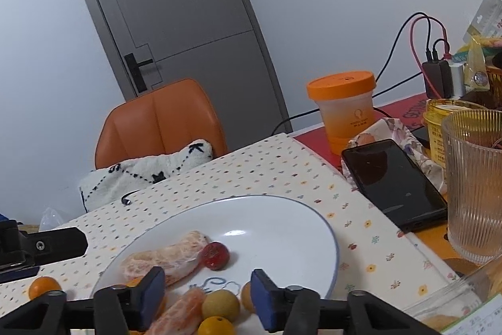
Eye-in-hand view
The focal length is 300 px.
(1) the small dark red berry-like fruit at (215, 255) broader than 7 centimetres
Return a boolean.
Solution: False
(2) How far from the camera would you say the small dark red berry-like fruit at (215, 255) is? (Unit: centimetres) Roughly is fine. Just the number.
Solution: 27
(3) How wide should I open the fingers to get around the dull yellow-green round fruit at (220, 304)? (Unit: centimetres) Roughly is fine. Just the number.
Solution: 3
